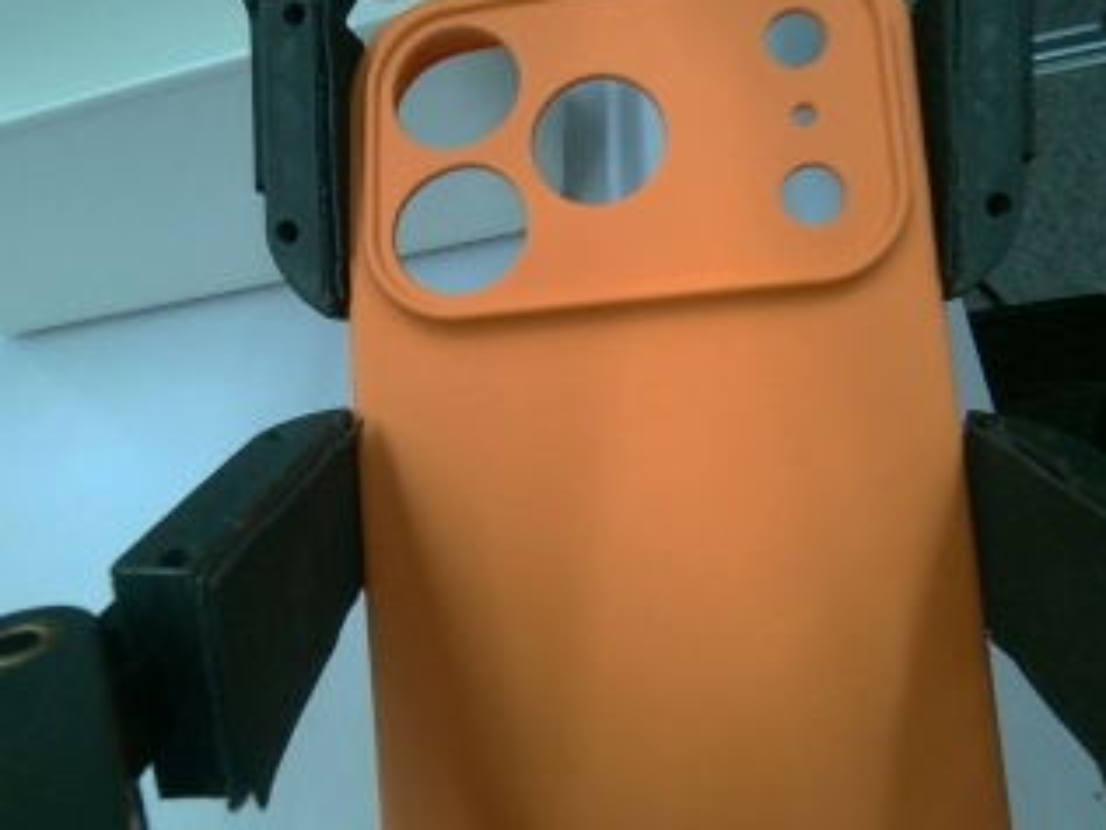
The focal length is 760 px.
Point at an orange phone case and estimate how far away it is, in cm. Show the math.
Pixel: (680, 628)
Endpoints: (365, 431), (952, 396)
Size in the image = √((952 − 365)² + (431 − 396)²) = 588 px
Actual size ≈ 6.9 cm
Distance from the camera = focal length × actual size ÷ size in the image = 760 × 6.9 ÷ 588 = 8.9 cm
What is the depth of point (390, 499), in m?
0.090
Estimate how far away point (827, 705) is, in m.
0.083
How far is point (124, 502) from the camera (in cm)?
26.5
